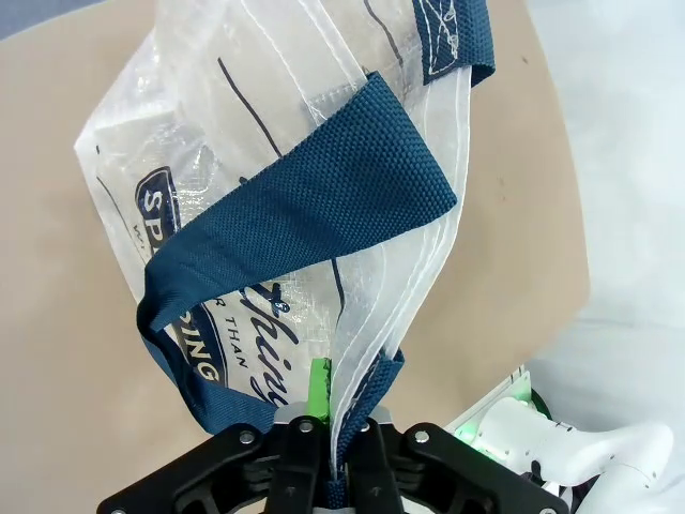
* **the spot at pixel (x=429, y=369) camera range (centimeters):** 45.1
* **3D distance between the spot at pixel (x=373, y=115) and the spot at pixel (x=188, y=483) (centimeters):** 9.3
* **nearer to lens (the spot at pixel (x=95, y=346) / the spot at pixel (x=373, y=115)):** spot at pixel (x=373, y=115)
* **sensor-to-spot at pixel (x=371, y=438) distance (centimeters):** 9.4
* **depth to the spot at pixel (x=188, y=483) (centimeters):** 7.5
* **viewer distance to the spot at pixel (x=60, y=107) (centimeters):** 25.6
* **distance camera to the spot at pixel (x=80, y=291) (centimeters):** 27.8
